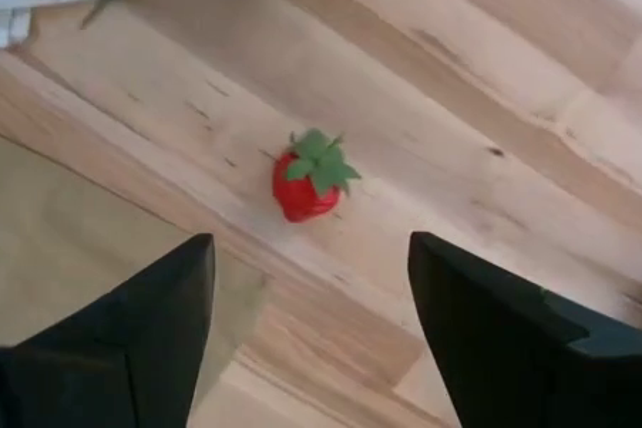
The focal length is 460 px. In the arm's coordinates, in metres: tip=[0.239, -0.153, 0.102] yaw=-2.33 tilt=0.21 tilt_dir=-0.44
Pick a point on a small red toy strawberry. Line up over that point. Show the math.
Small red toy strawberry: pixel (306, 182)
Where the gripper would land: (312, 178)
Error right in the image ≈ -0.002 m
Error up in the image ≈ -0.002 m
Image right, in the arm's axes = (cos(yaw), sin(yaw)) = (cos(-2.33), sin(-2.33)) = (-0.688, -0.725)
Image up, in the arm's axes = (-sin(yaw), cos(yaw)) = (0.725, -0.688)
Move = error right × image right + error up × image up = -0.002 × (-0.688, -0.725) + (-0.002) × (0.725, -0.688) = (0.000, 0.003) m
Goal = tip + move = (0.239, -0.153) + (0.000, 0.003) = (0.239, -0.150) m
Distance to move = √(0.000² + 0.003²) = 0.003 m
Lined up to begin with (within 0.02 m)? 0.003 < 0.02, so yes
